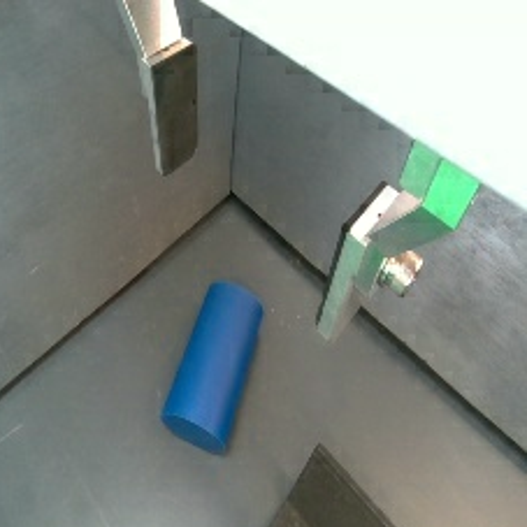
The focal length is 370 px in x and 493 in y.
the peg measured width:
5.1 cm
